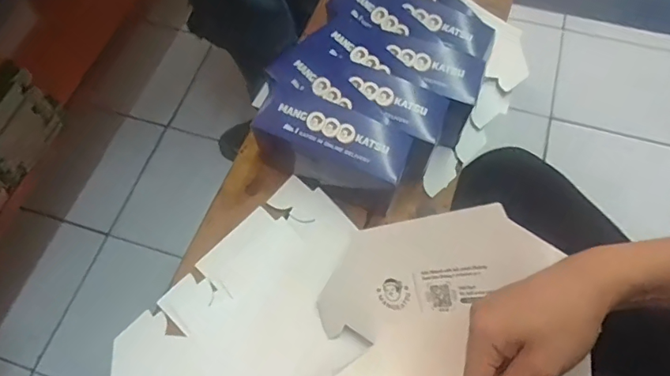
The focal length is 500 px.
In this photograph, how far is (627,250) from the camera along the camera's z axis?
1.140 ft

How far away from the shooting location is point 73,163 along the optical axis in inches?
48.42

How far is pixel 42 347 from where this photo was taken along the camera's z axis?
1033mm

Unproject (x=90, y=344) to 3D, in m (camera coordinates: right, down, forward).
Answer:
(-0.532, 0.339, 1.079)

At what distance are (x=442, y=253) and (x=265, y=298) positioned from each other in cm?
22.9

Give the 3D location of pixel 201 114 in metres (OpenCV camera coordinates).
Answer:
(-0.336, -0.186, 1.252)

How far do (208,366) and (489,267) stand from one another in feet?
1.079

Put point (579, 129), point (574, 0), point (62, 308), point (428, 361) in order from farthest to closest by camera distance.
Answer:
point (574, 0)
point (579, 129)
point (62, 308)
point (428, 361)

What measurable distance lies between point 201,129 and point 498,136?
2.526ft

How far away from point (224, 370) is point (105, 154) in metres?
0.933

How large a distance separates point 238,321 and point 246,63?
527 millimetres

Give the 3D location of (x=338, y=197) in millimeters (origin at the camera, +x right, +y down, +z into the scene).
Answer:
(5, 13, 634)

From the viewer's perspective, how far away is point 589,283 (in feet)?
1.113

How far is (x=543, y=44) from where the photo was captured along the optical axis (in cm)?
140.3

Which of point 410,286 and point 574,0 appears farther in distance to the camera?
point 574,0

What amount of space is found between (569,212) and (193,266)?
0.463m

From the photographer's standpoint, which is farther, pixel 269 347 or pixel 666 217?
pixel 666 217

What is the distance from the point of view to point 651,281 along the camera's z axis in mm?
332

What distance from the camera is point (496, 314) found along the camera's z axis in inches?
14.23

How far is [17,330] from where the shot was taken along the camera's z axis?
40.24 inches

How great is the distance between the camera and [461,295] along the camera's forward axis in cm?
46.9

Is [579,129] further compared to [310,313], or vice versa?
[579,129]

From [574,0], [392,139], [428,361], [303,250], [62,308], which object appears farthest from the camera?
[574,0]
